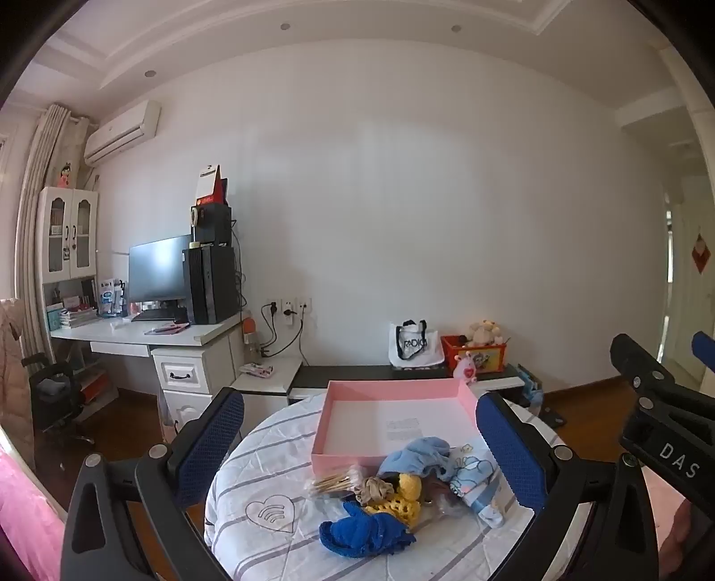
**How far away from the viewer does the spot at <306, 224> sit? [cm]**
151.9 cm

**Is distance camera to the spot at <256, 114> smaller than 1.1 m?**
no

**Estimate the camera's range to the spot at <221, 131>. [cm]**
147.2 cm

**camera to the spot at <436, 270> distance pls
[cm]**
146.7 cm

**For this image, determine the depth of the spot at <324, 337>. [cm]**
164.3 cm

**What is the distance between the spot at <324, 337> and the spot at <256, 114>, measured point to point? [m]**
1.521 m

